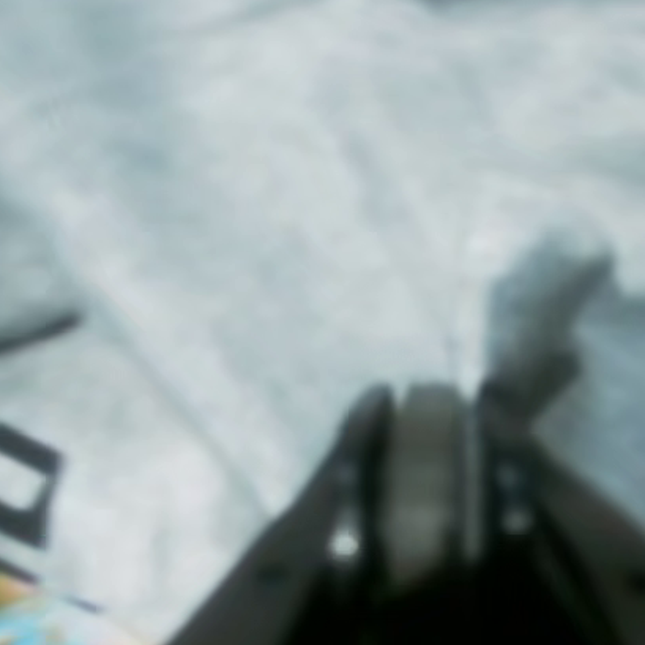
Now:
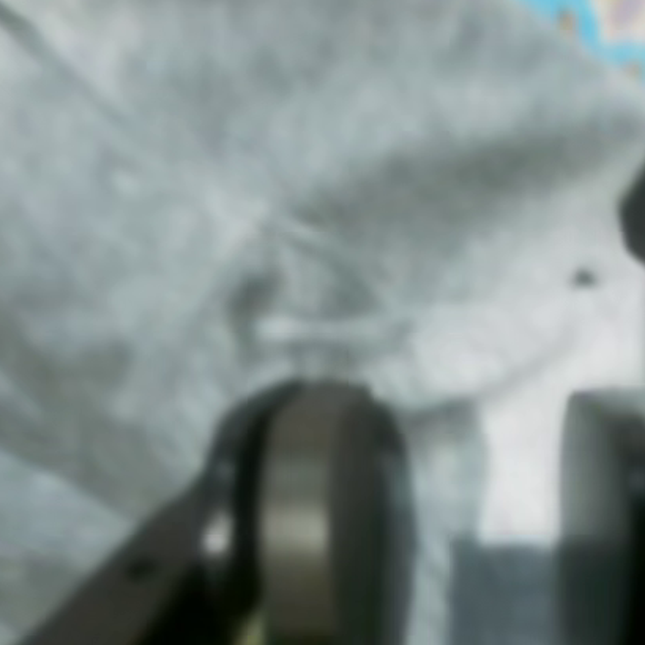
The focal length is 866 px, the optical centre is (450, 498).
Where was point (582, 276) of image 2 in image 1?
out of view
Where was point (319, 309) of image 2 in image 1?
out of view
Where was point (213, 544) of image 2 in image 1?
on the gripper
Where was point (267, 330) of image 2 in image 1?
out of view
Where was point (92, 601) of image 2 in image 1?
on the gripper
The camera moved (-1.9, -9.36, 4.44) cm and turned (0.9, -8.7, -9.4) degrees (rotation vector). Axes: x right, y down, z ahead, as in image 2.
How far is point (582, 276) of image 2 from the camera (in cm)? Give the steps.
Match in image 1: out of view, so can't triangulate
Estimated depth: about 11.9 cm
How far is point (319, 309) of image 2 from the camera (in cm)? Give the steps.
Match in image 1: out of view, so can't triangulate
Estimated depth: about 12.3 cm
